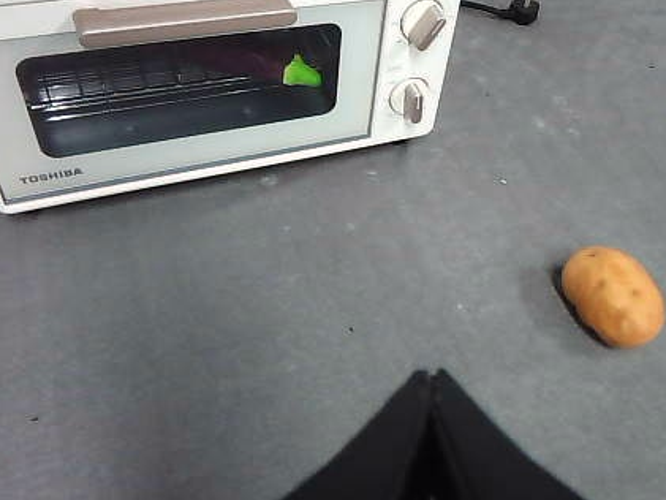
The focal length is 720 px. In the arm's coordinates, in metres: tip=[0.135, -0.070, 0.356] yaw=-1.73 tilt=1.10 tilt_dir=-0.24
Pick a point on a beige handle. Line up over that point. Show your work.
Beige handle: pixel (103, 27)
Going straight down, the gripper lands: below the image
Offset right in the image ~ -0.174 m
Offset up in the image ~ 0.329 m
Image right, in the arm's axes = (cos(yaw), sin(yaw)) = (cos(-1.73), sin(-1.73)) = (-0.159, -0.987)
Image up, in the arm's axes = (-sin(yaw), cos(yaw)) = (0.987, -0.159)
Move = offset right * image right + offset up * image up = -0.174 * (-0.159, -0.987) + 0.329 * (0.987, -0.159) = (0.352, 0.119) m
Goal = tip + move = (0.135, -0.070) + (0.352, 0.119) = (0.487, 0.049) m
Distance to move = sqrt(0.352**2 + 0.119**2) = 0.372 m
Already lined up (within 0.02 m)? 0.372 >= 0.02, so no
